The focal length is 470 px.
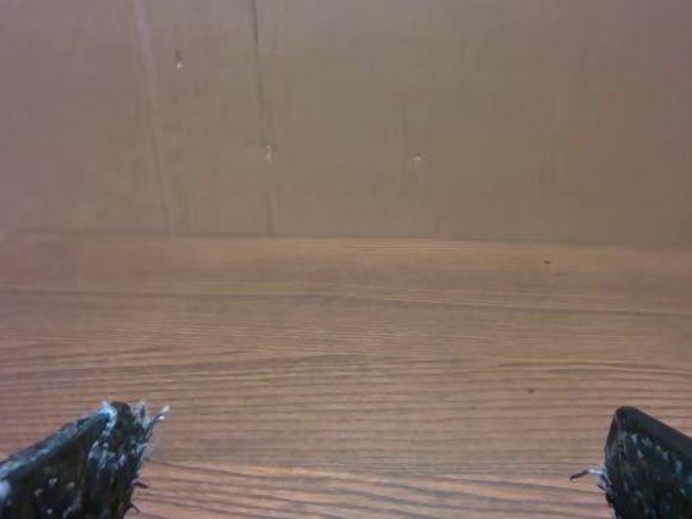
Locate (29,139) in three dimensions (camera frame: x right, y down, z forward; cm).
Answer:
(-41.5, -15.9, 64.3)

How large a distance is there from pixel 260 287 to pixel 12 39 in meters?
0.432

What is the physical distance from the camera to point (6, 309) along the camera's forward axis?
0.502 meters

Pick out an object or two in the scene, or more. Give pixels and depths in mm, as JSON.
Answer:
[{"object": "brown cardboard wall", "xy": [385, 117], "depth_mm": 576}]

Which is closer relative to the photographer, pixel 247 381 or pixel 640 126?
pixel 247 381

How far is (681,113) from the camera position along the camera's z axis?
0.530 meters

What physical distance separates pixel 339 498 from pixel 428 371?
137mm

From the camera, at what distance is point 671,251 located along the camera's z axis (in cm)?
57.5

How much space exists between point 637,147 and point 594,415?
1.250 ft

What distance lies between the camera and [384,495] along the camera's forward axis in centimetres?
28.7

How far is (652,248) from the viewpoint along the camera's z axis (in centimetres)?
58.5

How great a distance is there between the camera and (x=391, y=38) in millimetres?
537

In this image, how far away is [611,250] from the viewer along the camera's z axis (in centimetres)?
58.4

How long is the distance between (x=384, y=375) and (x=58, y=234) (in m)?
0.543

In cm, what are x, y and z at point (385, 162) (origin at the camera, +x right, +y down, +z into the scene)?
(5.2, -12.5, 59.9)

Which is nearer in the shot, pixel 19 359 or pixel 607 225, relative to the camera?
pixel 19 359

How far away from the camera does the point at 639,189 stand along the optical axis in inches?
22.60

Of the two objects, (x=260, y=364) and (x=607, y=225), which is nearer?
(x=260, y=364)
